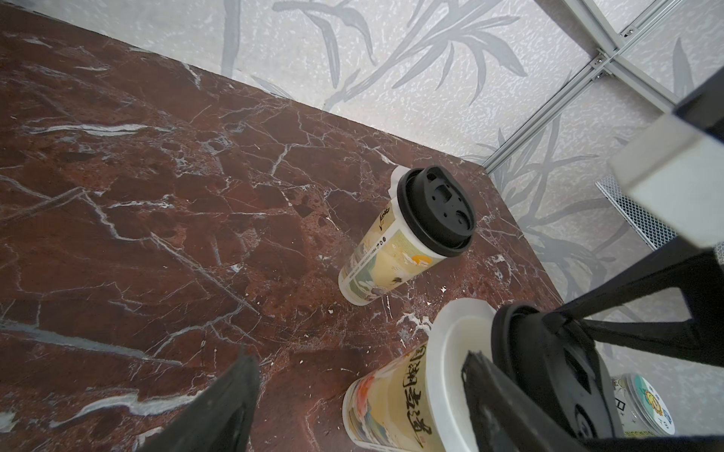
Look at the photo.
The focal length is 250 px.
**If I'm looking through this camera, how far away is the spot at <502, 212>?
(a) 73.4 cm
(b) 21.1 cm
(c) 31.9 cm
(d) 48.4 cm**
a

**If I'm looking through this camera, how far away is the spot at <332, 80>?
(a) 54.6 cm
(b) 91.7 cm**
a

**If I'm looking through this camera, how far away is the spot at <177, 57>?
(a) 28.9 cm
(b) 19.0 cm
(c) 44.0 cm**
c

**If I'm looking through this camera, how far away is the spot at <353, 240>?
(a) 40.4 cm
(b) 25.5 cm**
a

**If I'm looking through this camera, how far away is the spot at <461, 88>?
(a) 64.4 cm
(b) 92.0 cm**
a

**If I'm looking through this camera, how far away is the spot at <218, 31>?
(a) 152.2 cm
(b) 43.3 cm
(c) 81.2 cm**
b

**How far away from the viewer does the spot at <633, 317> sit?
(a) 16.3 cm
(b) 30.6 cm
(c) 107.9 cm
(d) 57.4 cm**
d

**How far off is the spot at <633, 317> from the spot at <353, 240>?
(a) 31.6 cm
(b) 14.8 cm
(c) 67.6 cm
(d) 6.9 cm**
c

